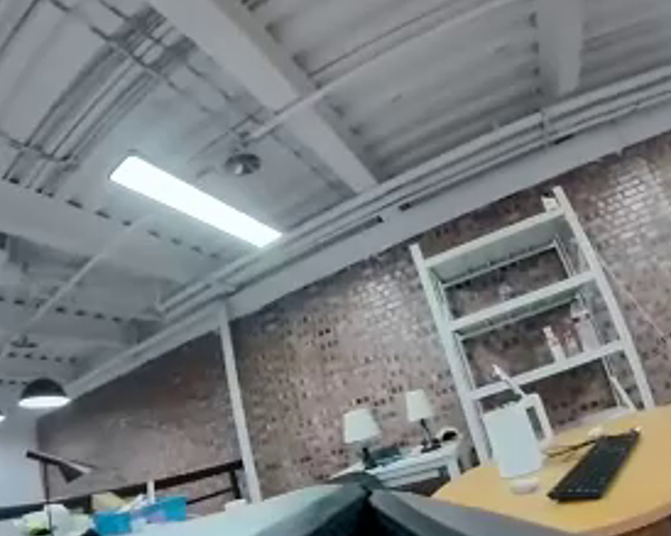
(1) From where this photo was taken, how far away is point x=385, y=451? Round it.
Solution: 2.1 m.
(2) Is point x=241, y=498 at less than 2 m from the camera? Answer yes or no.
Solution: No.
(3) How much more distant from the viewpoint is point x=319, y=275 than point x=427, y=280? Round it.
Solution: 1.1 m.
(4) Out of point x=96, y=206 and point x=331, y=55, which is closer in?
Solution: Point x=331, y=55.
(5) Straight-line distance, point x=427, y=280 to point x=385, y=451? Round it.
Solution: 1.1 m.
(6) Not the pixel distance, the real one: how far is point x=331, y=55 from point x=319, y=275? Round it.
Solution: 1.8 m.
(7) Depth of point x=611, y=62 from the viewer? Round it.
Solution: 2.2 m.
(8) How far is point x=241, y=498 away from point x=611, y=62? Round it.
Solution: 4.7 m.
